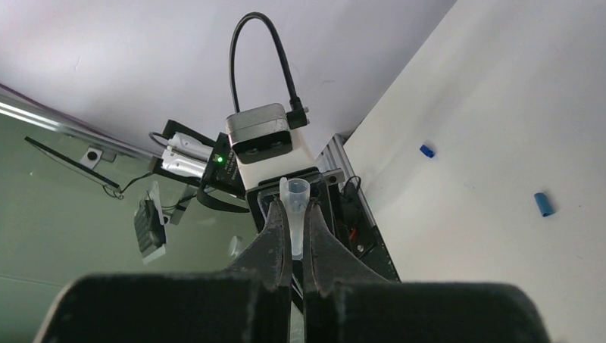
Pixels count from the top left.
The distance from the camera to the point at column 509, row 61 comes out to 544 mm.
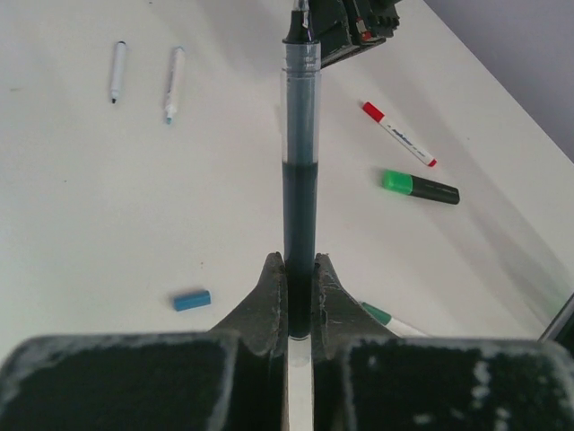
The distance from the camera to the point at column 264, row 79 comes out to 488 mm.
